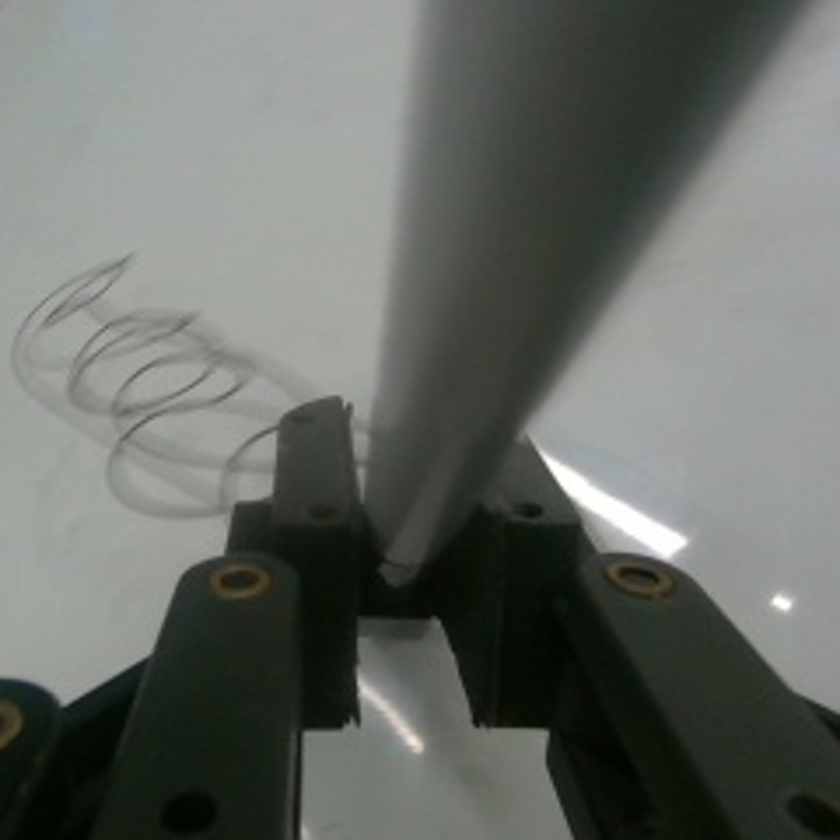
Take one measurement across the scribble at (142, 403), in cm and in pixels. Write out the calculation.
Actual size ≈ 3.4 cm
Endpoints: (109, 450), (202, 318)
Apparent size = √((202 - 109)² + (450 - 318)²) = 161 px
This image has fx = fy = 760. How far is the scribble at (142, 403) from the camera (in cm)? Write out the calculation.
Distance = focal length · actual size / apparent size = 760 · 3.4 / 161 = 16.0 cm
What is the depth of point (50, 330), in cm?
18.2
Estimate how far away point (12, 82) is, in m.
0.23
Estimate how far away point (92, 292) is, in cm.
17.9
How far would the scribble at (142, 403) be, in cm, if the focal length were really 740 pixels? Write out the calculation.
Distance = focal length · actual size / apparent size = 740 · 3.4 / 161 = 15.6 cm
